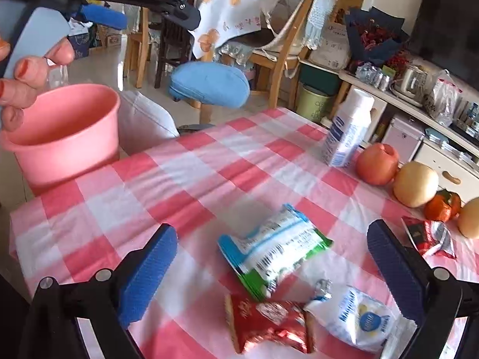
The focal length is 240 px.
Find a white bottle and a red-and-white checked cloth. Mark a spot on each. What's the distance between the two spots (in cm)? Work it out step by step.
White bottle: pixel (351, 121), depth: about 35.8 cm
Red-and-white checked cloth: pixel (214, 182), depth: about 30.2 cm
Offset in the image plane: about 22.1 cm
Depth offset = 35.8 - 30.2 = 5.6 cm
Distance = sqrt(offset in the image plane^2 + depth offset^2) = sqrt(22.1^2 + 5.6^2) = 22.8 cm
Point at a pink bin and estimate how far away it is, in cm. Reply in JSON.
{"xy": [87, 133], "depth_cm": 23.1}
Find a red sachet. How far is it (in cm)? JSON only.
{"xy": [254, 323], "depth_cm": 14.5}
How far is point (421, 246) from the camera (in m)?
0.259
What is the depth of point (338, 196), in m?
0.343
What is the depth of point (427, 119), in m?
1.140
